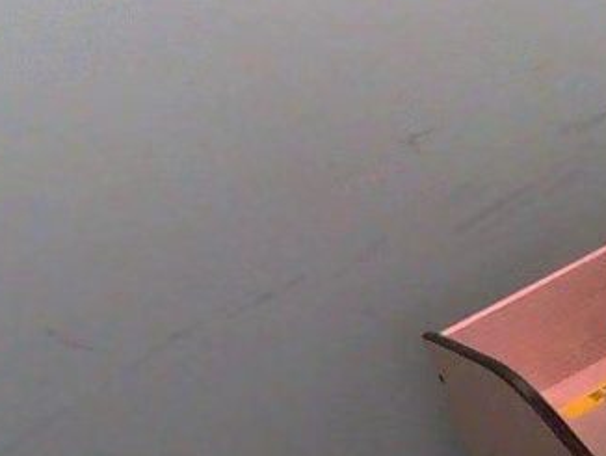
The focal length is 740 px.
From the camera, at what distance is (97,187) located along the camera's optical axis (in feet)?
1.286

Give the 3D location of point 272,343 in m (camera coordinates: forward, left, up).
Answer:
(0.427, 0.018, -0.068)

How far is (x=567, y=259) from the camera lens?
48.0cm

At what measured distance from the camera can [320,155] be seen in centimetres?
42.5

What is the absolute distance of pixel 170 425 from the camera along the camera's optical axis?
0.414 meters

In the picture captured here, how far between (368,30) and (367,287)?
0.149 meters

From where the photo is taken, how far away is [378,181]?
43.7 cm

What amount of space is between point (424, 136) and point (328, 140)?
6.1cm

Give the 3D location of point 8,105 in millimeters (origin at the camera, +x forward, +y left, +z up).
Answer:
(377, 147, 61)

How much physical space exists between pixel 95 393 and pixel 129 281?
0.064 m

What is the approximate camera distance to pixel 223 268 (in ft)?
1.362

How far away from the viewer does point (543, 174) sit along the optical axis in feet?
1.540

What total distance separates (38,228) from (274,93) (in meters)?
0.145

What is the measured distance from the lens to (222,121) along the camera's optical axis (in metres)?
0.408

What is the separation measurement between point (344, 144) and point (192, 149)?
0.288ft

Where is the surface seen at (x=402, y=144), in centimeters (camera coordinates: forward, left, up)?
(43.9, -5.9, 4.9)

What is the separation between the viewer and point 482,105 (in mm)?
452

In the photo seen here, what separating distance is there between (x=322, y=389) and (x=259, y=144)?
5.94 inches
